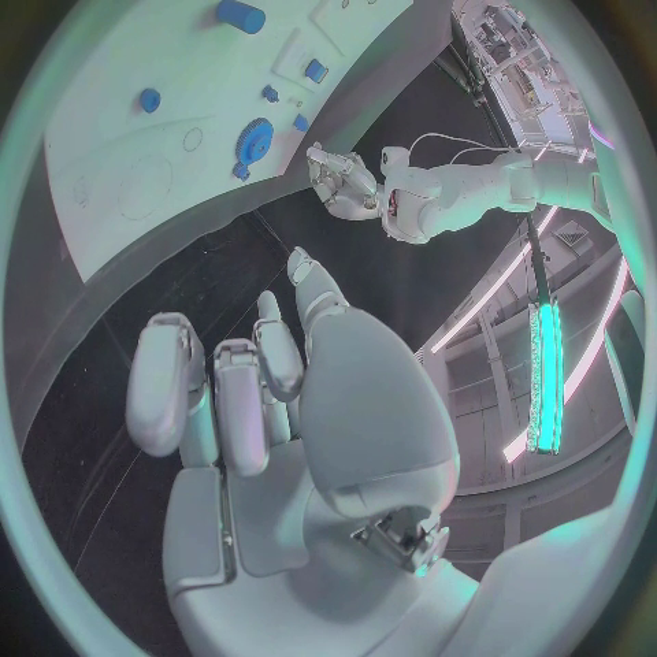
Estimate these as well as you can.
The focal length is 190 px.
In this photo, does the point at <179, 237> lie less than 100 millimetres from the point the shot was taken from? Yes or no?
no
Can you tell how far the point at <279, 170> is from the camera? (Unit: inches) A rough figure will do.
About 14 inches.
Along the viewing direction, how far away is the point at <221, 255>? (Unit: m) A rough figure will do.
The depth is 0.78 metres.
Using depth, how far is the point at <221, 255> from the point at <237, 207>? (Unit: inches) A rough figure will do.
Approximately 22 inches.
